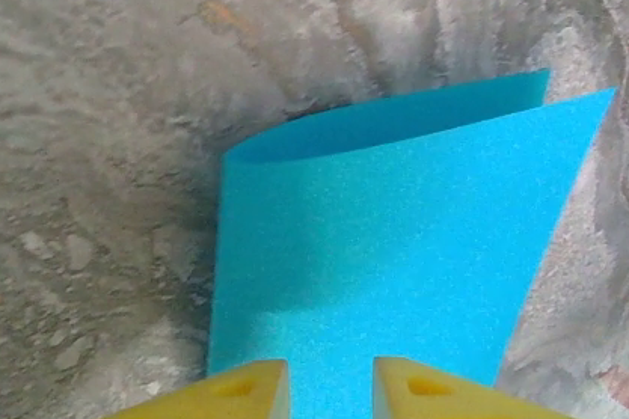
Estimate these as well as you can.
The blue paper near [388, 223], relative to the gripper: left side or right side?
right
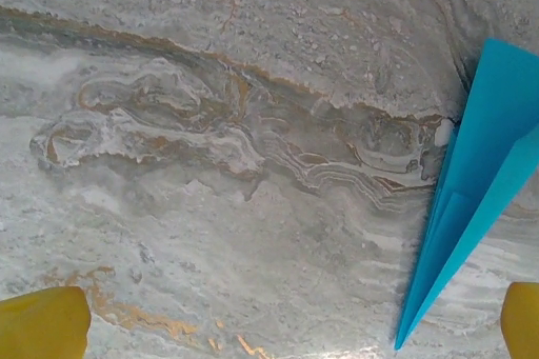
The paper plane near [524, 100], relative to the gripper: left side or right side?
right
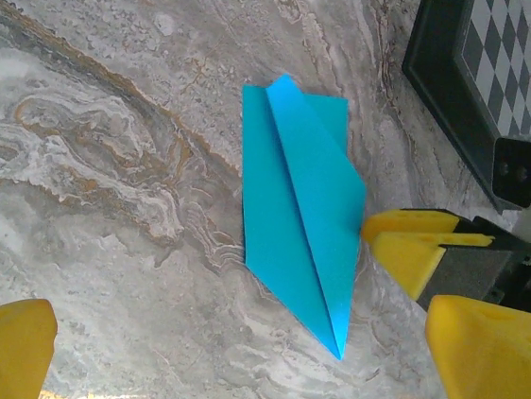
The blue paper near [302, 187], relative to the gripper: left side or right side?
right
